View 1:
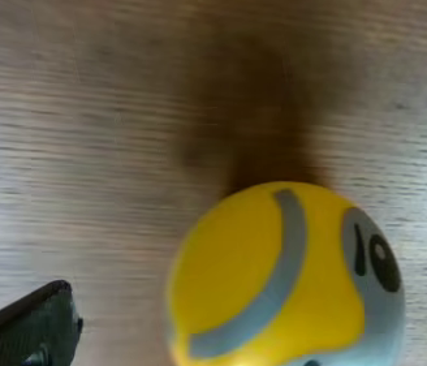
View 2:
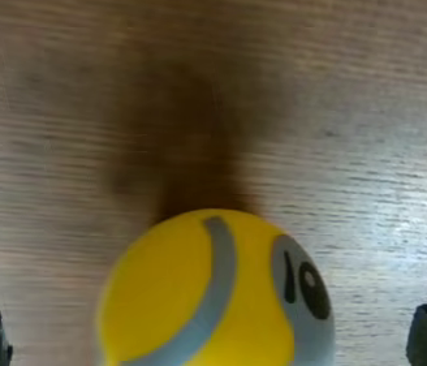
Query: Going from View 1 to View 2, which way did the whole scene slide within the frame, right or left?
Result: left
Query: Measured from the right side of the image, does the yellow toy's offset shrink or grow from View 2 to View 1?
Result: shrink
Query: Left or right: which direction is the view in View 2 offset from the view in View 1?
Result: right
